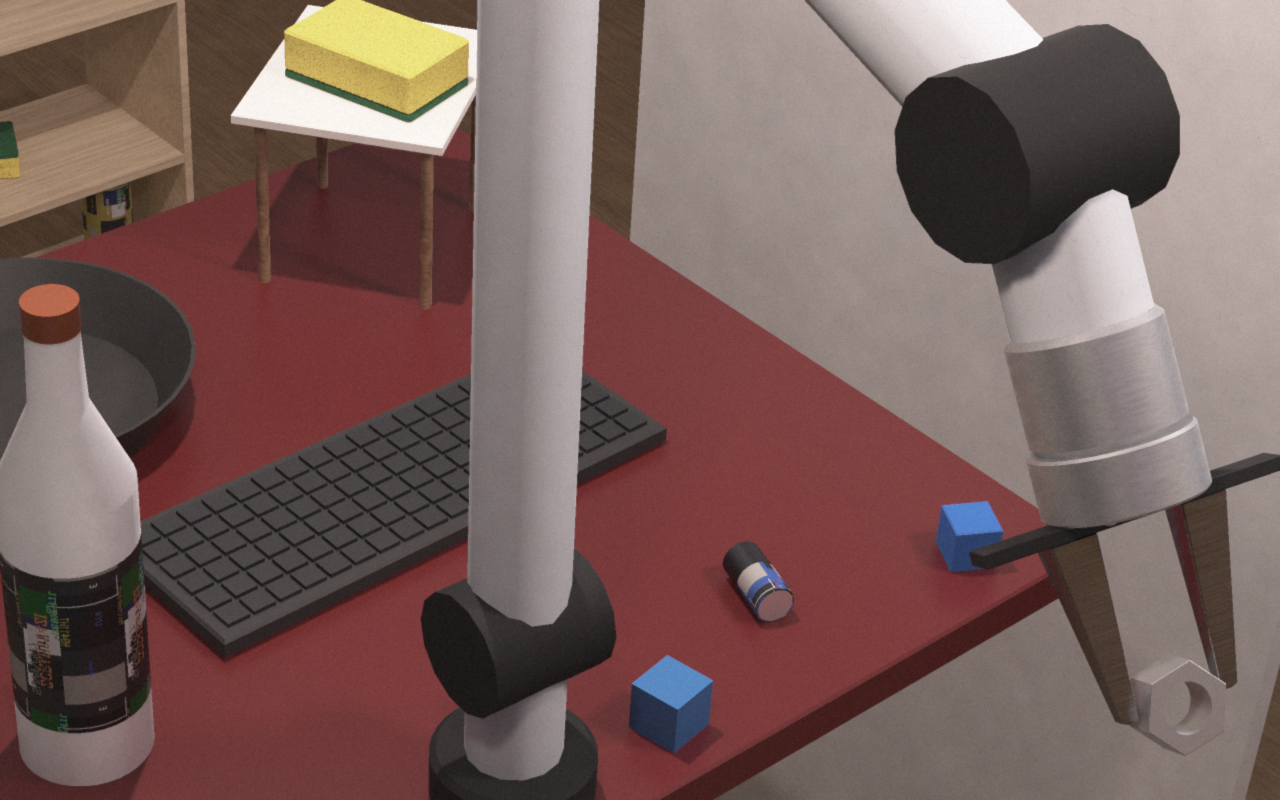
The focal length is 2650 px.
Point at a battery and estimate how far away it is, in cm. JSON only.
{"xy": [758, 581], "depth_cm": 163.1}
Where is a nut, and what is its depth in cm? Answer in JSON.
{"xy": [1200, 711], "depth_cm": 102.3}
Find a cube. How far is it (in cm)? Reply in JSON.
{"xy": [966, 532], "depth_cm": 167.2}
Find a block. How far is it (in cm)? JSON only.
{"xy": [670, 703], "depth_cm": 152.1}
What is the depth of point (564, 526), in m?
1.37
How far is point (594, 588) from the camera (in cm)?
142.0
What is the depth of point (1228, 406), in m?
1.91
